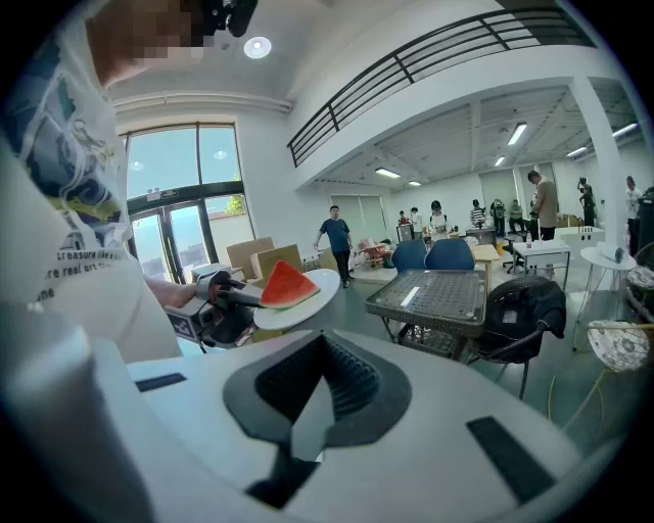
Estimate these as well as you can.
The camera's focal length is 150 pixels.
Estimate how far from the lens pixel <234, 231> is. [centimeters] 315.7
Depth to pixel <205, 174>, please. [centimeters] 264.9
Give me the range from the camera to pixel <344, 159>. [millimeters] 2670
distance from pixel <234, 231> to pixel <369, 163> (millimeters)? 3682
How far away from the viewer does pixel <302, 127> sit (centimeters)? 298.4
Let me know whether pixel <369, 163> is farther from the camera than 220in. No
